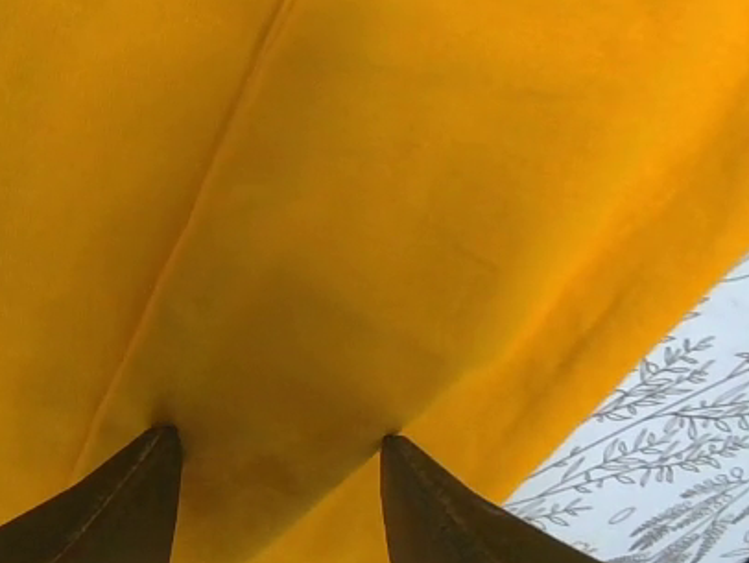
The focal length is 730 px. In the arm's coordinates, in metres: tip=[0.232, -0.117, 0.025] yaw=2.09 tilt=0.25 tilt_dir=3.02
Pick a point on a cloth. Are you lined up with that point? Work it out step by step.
Cloth: at (296, 187)
Spot straight below the gripper: (272, 419)
Error right in the picture ~ 0.005 m
Error up in the picture ~ 0.053 m
Picture right, in the arm's axes = (cos(yaw), sin(yaw)) = (cos(2.09), sin(2.09)) = (-0.496, 0.868)
Picture up, in the arm's axes = (-sin(yaw), cos(yaw)) = (-0.868, -0.496)
Move = error right * picture right + error up * picture up = 0.005 * (-0.496, 0.868) + 0.053 * (-0.868, -0.496) = (-0.048, -0.022) m
Target = tip + move = (0.232, -0.117) + (-0.048, -0.022) = (0.184, -0.139) m
Length of the move = sqrt((-0.048)**2 + (-0.022)**2) = 0.053 m
Lined up (within 0.02 m)? 0.053 >= 0.02, so no
